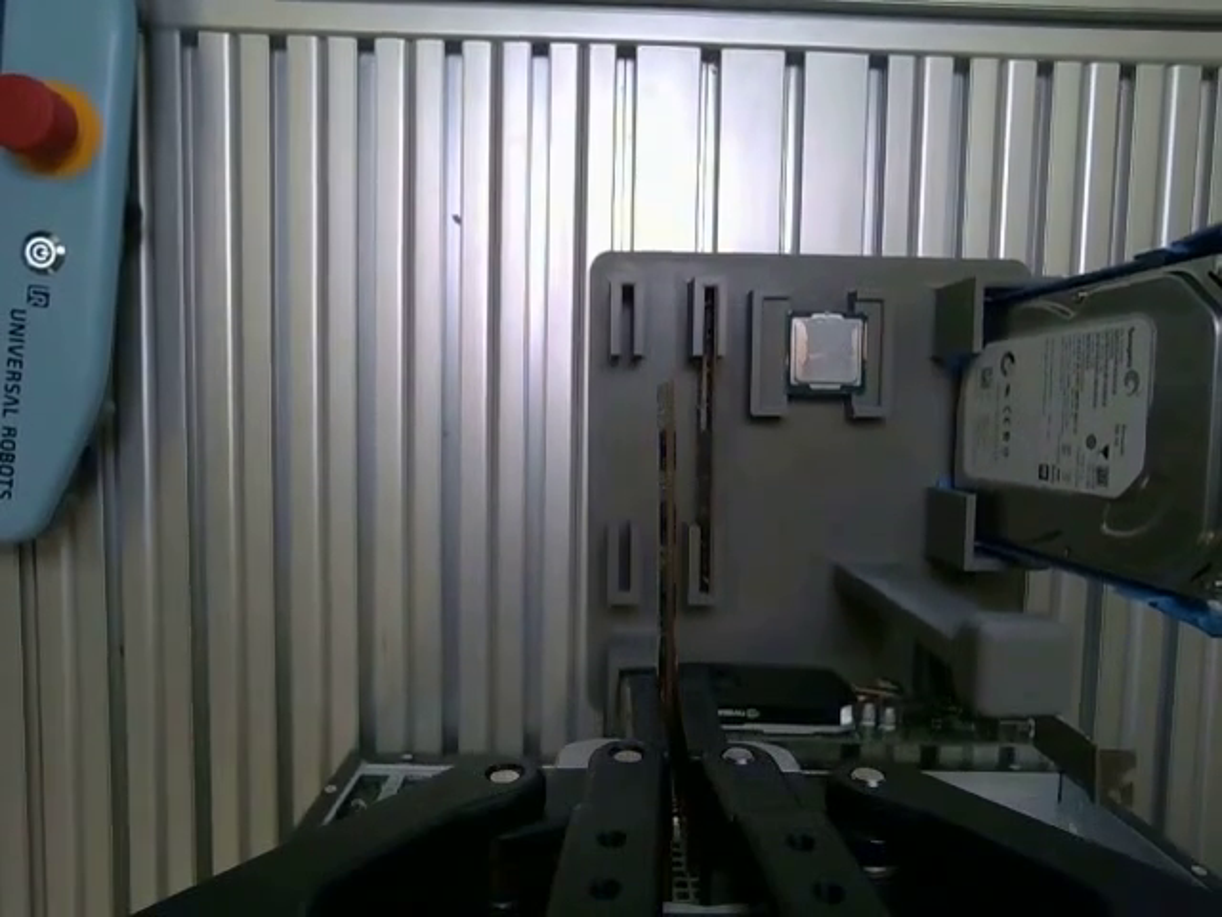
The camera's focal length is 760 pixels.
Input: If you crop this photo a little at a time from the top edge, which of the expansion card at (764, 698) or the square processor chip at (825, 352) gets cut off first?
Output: the square processor chip
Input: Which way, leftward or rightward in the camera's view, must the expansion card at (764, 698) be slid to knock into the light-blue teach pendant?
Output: leftward
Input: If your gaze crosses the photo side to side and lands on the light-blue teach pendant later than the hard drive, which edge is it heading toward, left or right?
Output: left
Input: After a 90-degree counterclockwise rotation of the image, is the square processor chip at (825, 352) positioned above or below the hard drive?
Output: below
